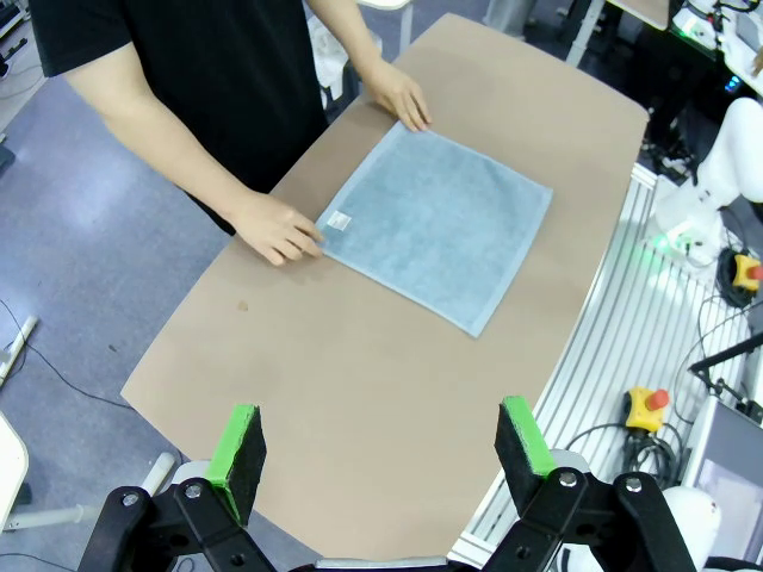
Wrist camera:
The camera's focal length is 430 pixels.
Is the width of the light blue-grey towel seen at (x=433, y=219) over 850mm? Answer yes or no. no
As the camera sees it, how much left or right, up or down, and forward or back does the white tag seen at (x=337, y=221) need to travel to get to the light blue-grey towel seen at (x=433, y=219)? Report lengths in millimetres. right by 171mm, up by 3mm and forward by 3mm
